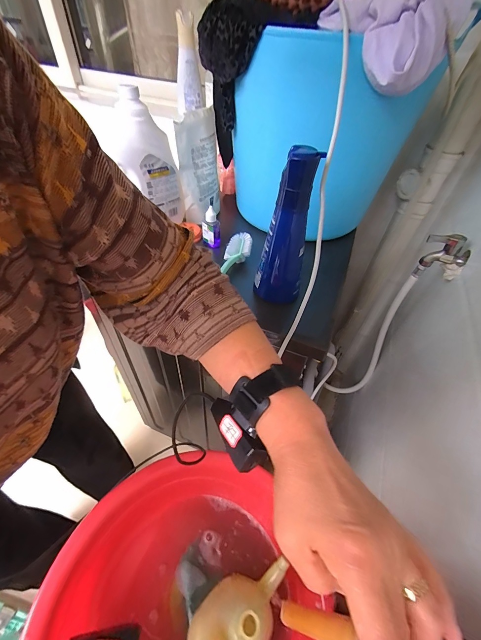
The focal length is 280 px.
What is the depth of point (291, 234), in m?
0.446
